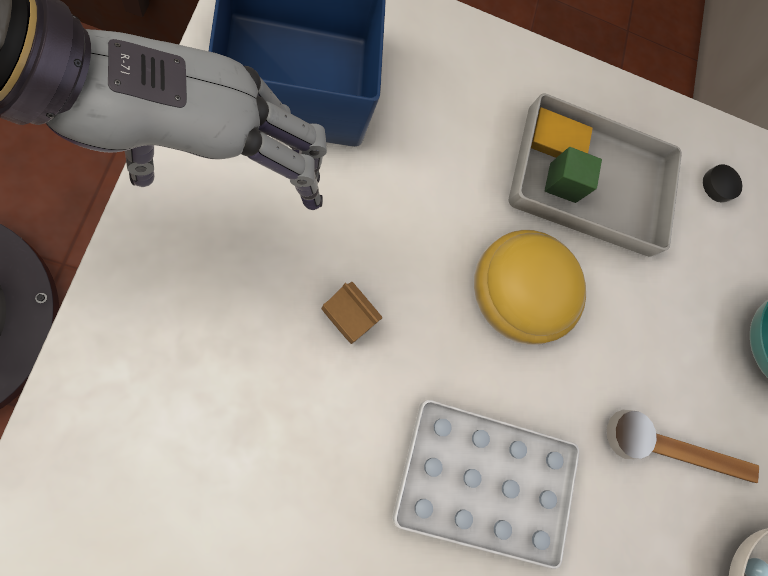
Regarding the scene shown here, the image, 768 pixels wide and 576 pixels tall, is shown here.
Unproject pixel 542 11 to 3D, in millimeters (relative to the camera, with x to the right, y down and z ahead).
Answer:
(565, -985, 1979)

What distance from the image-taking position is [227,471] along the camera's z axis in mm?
580

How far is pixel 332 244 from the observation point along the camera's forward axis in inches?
26.05

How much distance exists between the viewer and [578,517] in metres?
0.653

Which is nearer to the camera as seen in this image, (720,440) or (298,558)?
(298,558)

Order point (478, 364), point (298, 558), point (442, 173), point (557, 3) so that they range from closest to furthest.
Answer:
point (298, 558) → point (478, 364) → point (442, 173) → point (557, 3)

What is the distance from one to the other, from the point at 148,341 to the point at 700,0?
97.13 inches

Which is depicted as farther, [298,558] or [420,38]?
[420,38]

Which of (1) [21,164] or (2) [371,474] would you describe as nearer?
(2) [371,474]

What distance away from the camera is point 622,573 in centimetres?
65.0

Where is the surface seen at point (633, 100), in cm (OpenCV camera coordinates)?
(36.6, -27.5, 81.5)

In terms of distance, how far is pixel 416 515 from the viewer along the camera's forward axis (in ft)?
1.996

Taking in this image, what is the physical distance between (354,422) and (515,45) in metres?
0.567

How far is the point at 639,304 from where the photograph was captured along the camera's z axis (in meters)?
0.738

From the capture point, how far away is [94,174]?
1502mm

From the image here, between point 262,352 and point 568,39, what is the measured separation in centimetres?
184.2

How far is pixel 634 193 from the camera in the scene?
2.537 ft

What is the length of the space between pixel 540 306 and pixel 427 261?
0.145 metres

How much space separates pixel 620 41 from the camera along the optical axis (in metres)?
2.028

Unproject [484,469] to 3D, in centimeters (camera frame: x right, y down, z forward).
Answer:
(11.5, 20.8, 63.7)

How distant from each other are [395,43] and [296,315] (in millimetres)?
394

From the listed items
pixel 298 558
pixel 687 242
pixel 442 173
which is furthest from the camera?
pixel 687 242

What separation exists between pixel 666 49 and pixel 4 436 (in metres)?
2.330
